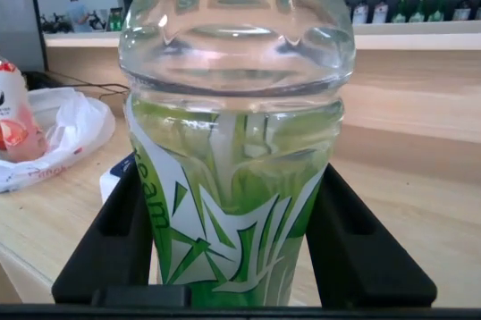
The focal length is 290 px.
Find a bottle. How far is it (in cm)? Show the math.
Position in the image: (239, 177)
Edge pixels: (135, 152), (329, 152)
Apparent size = 329 - 135 = 194 px
Physical size ≈ 5.5 cm
Distance = focal length × physical size / apparent size = 290 × 5.5 / 194 = 8.2 cm
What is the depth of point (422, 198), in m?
0.360
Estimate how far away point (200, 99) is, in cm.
7.2
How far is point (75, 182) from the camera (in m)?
0.465
